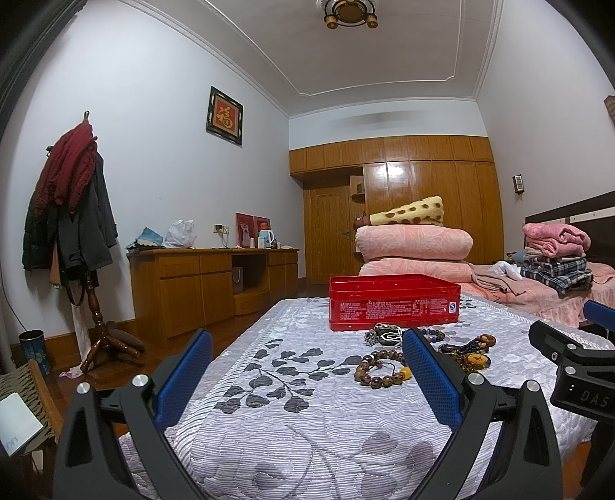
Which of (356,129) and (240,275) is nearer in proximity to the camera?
(240,275)

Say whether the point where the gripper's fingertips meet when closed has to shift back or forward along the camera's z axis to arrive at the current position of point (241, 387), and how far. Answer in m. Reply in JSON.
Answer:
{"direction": "forward", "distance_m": 0.074}

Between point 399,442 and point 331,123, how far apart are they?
4.461 metres

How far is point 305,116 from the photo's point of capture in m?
3.880

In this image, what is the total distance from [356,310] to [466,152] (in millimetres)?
3953

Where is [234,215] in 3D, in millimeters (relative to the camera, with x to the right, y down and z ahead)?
(-878, -556, 2720)

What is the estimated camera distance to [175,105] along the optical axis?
1.698 m

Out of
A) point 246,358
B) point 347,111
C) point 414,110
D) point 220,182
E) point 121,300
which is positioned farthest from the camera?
point 347,111

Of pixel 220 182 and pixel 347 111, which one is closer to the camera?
pixel 220 182

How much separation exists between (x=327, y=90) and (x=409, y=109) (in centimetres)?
144.9

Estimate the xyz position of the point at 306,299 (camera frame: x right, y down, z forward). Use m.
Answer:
(-0.002, 0.103, 0.647)

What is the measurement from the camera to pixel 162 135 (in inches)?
64.62

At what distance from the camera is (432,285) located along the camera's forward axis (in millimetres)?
499

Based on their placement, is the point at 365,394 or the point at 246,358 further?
the point at 246,358

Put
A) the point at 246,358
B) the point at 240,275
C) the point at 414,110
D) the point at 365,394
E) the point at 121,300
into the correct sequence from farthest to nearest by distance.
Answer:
1. the point at 414,110
2. the point at 240,275
3. the point at 121,300
4. the point at 246,358
5. the point at 365,394

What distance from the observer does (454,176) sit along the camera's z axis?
2989mm

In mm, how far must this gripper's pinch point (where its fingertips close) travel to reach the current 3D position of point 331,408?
100

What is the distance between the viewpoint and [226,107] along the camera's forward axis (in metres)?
2.387

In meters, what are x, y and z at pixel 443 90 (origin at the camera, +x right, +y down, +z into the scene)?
(2.281, -2.879, 2.671)

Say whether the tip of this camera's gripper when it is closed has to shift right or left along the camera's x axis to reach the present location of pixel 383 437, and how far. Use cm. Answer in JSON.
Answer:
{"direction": "right", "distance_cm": 5.4}

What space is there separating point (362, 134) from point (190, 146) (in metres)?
2.801

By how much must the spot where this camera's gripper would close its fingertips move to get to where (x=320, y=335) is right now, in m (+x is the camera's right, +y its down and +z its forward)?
(0.021, 0.082, 0.233)

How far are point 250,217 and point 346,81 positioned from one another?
2.629 m

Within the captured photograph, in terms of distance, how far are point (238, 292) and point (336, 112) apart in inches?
140.65

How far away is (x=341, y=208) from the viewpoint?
4.185 meters

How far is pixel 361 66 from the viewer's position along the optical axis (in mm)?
2466

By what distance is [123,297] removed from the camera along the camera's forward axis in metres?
1.418
